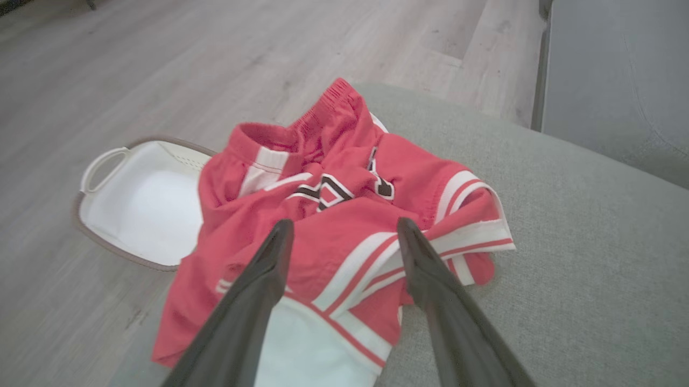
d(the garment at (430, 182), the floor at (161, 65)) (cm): 114.1
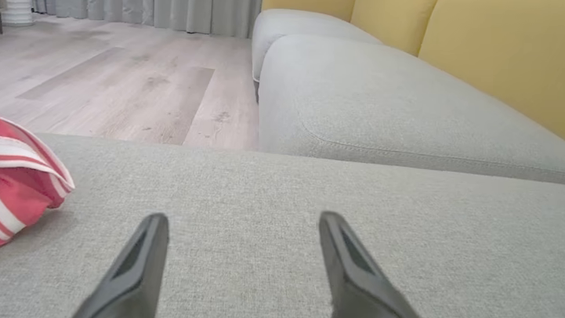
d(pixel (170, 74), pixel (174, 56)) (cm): 48.1
